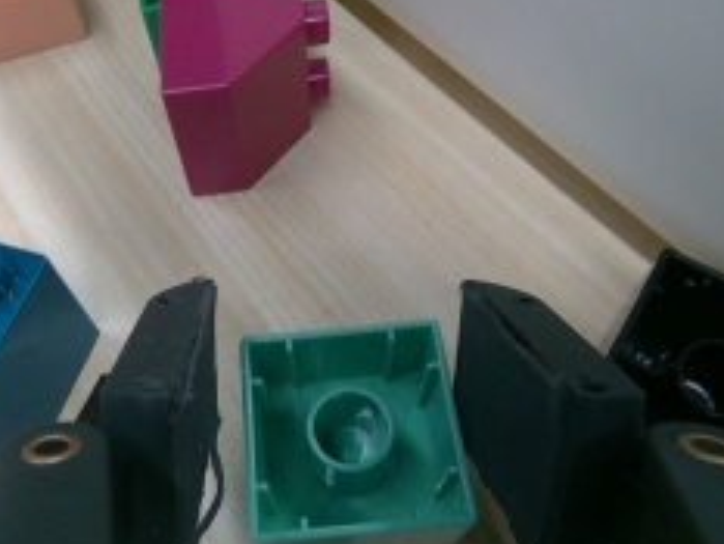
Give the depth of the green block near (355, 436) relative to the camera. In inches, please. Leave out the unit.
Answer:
3.8
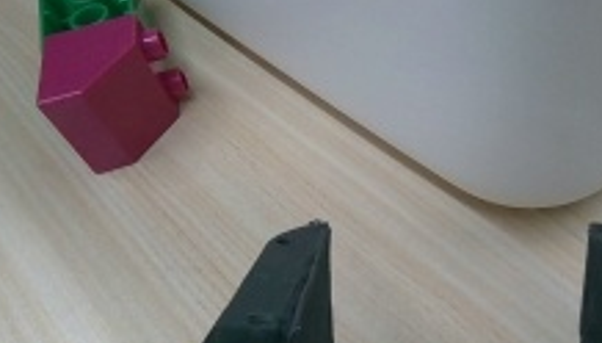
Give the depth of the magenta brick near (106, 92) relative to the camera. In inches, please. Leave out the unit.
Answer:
7.5
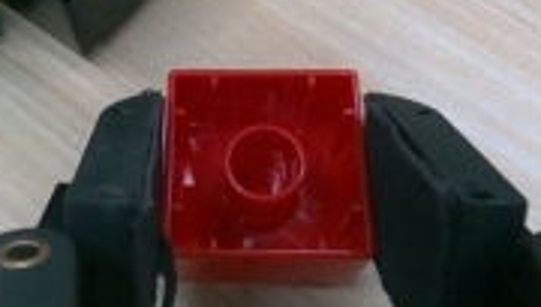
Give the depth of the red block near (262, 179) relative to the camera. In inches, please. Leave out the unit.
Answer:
4.0
